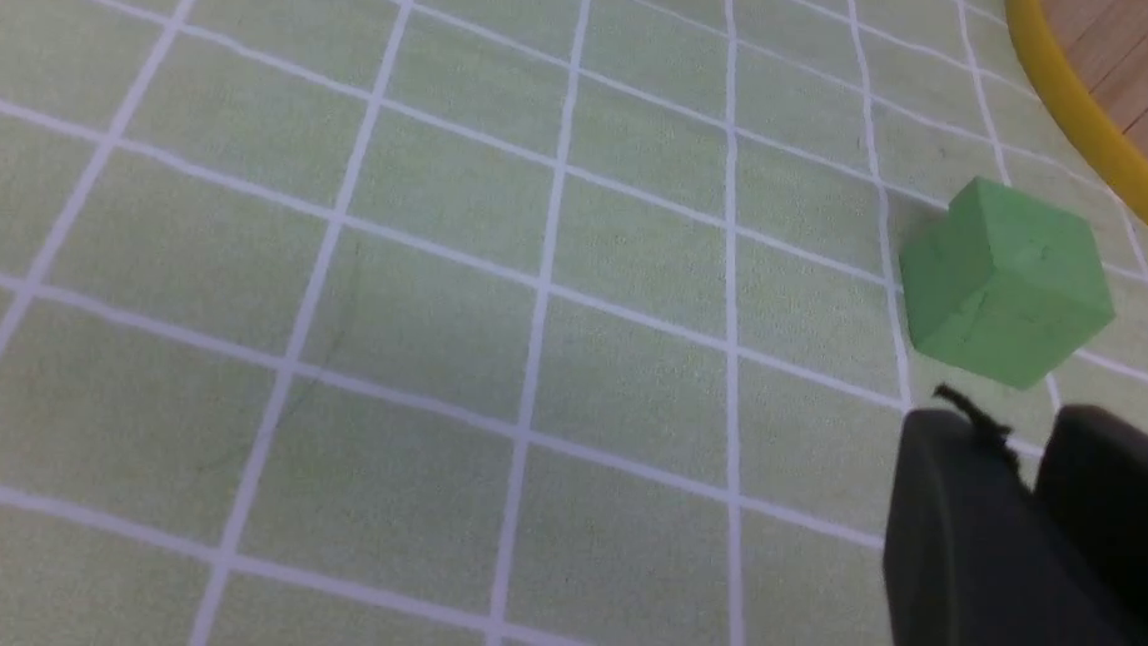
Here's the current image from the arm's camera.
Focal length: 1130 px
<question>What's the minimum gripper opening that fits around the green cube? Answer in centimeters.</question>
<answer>Just about 5.4 centimetres.</answer>
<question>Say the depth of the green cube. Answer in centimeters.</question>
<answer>27.4 centimetres, roughly.</answer>
